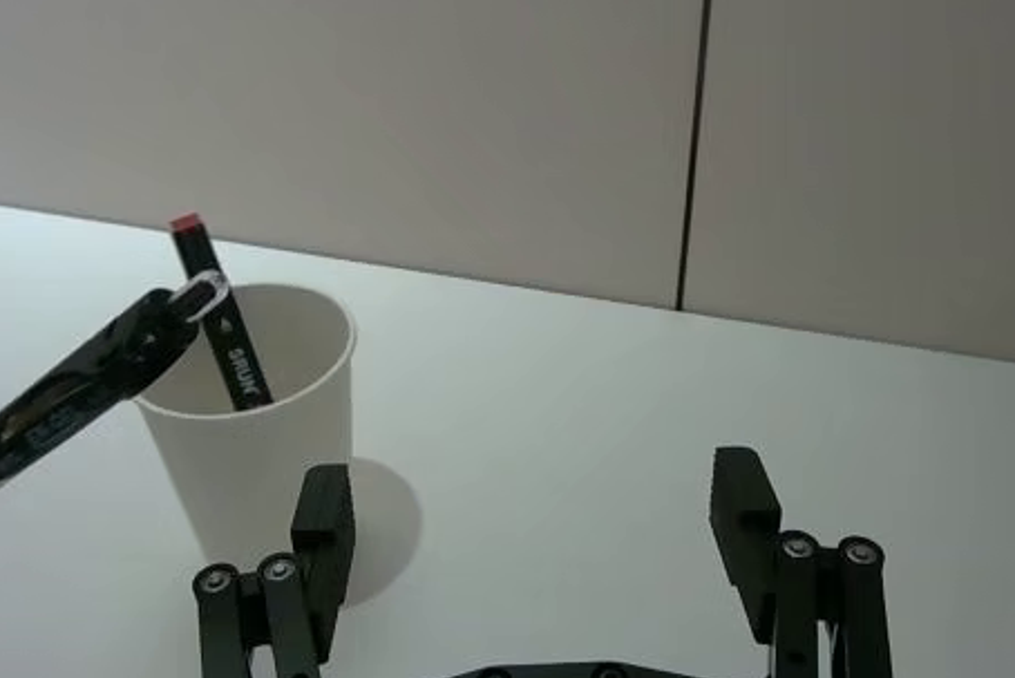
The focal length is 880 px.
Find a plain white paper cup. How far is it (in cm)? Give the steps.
Location: (235, 464)
Edge pixels: (183, 507), (352, 319)
Apparent span = √((352 − 183)² + (507 − 319)²) = 253 px
True span ≈ 9.6 cm
Distance from the camera = focal length × true span ÷ apparent span = 880 × 9.6 ÷ 253 = 33.4 cm
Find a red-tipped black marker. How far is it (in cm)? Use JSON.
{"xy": [226, 330], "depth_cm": 36.5}
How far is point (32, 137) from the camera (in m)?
0.646
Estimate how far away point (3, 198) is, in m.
0.685
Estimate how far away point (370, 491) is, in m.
0.434
